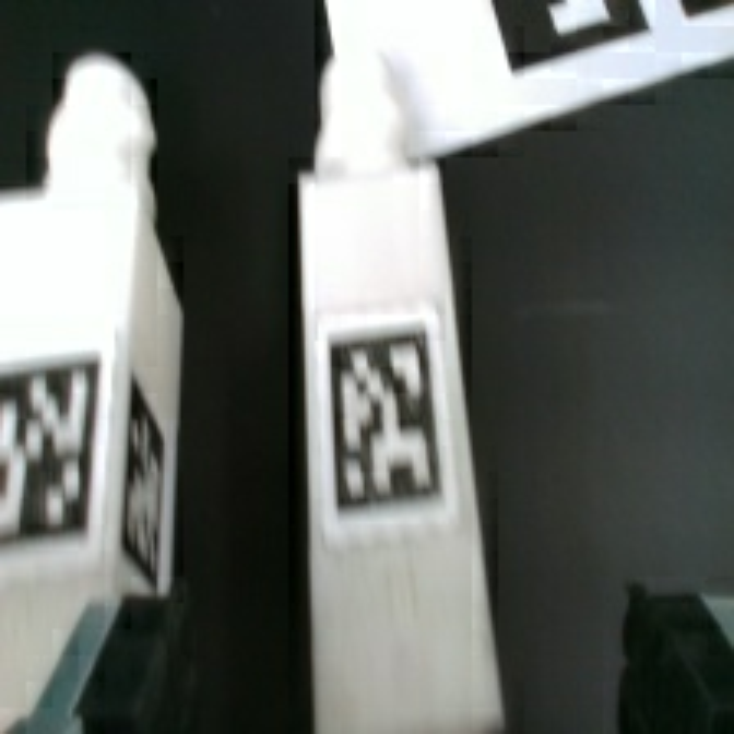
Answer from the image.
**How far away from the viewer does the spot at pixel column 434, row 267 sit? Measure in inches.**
Depth: 4.3 inches.

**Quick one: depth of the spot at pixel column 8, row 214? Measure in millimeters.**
About 108 millimeters.

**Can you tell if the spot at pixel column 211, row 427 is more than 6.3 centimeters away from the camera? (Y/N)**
Y

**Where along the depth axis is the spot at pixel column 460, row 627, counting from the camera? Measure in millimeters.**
I'd estimate 90 millimeters.

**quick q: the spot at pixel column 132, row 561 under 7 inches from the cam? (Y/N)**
Y

